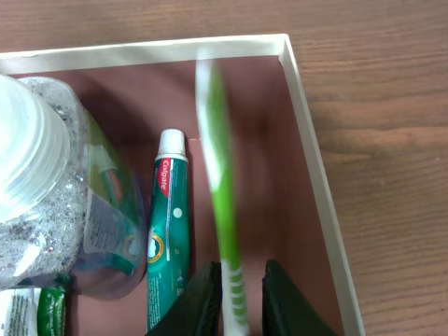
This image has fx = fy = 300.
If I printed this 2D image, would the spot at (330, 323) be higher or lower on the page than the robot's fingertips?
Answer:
lower
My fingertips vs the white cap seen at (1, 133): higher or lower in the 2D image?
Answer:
lower
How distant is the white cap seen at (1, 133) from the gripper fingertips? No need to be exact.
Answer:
7 cm
